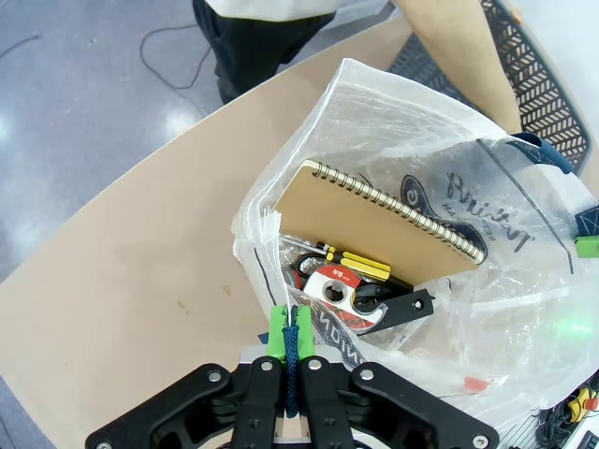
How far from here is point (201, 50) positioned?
1268 mm

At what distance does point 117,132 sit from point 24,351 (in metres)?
1.079

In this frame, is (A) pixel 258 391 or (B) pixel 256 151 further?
(B) pixel 256 151

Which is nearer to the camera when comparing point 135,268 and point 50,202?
point 135,268

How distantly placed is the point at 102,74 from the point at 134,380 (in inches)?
53.25

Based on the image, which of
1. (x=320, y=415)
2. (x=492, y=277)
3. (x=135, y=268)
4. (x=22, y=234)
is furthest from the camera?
(x=22, y=234)

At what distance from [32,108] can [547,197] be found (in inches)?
68.54

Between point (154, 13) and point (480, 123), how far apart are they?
5.266 feet

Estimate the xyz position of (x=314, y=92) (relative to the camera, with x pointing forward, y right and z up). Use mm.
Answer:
(429, 21, 183)

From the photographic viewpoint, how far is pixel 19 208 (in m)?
1.094

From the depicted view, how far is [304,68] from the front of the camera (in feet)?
1.405

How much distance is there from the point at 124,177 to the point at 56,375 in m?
0.284

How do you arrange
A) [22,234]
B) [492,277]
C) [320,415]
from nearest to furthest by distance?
[320,415], [492,277], [22,234]

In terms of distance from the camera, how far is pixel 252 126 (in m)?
0.411

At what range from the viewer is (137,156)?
3.934 ft

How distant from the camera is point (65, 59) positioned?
1.155m

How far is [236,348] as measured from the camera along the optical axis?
389 millimetres

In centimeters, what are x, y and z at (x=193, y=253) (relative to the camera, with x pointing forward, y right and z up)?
(38.8, -12.6, -2.8)

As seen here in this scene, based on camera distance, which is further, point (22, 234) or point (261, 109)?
point (22, 234)

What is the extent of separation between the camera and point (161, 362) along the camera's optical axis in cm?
37.1

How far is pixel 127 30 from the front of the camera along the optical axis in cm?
121.5

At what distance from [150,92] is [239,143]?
3.532 feet

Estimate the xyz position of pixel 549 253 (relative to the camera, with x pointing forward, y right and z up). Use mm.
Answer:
(252, 230, -23)
